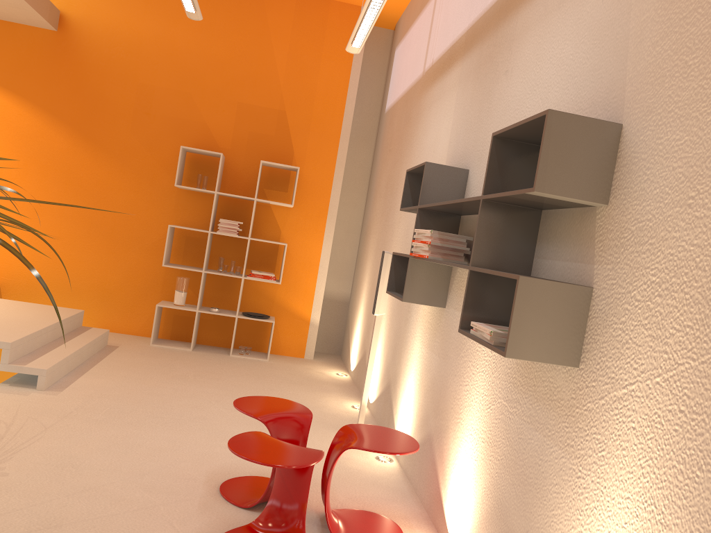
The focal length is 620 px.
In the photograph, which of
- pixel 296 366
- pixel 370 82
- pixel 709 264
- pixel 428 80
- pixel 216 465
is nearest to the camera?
pixel 709 264

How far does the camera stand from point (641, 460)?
161cm

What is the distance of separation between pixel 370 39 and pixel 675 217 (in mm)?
6080

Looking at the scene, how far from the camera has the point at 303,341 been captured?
673 centimetres

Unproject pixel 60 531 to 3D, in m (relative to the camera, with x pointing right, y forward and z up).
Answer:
(-1.19, 2.47, -1.06)

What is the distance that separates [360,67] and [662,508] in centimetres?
586

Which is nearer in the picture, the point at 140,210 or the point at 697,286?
the point at 697,286

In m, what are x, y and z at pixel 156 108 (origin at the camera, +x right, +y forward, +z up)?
(-2.06, 6.37, 1.63)

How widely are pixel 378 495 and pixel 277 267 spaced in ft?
12.0

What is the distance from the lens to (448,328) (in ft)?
11.0

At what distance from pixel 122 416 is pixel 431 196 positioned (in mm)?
2393

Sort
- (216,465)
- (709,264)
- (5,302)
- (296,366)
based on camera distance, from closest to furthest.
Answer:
(709,264)
(216,465)
(5,302)
(296,366)

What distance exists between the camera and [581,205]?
2.06 m

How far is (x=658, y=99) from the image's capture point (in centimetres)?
178

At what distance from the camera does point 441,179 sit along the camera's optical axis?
3.42 metres

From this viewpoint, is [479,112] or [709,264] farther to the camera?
[479,112]

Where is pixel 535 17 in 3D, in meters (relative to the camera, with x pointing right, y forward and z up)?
(0.83, 2.82, 1.14)

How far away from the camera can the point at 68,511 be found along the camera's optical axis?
264cm

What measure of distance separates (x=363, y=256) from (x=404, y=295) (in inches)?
127

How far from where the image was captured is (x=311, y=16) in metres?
6.53

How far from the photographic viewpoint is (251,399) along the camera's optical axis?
10.5ft

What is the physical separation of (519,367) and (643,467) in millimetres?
830

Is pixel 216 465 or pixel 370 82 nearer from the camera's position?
pixel 216 465
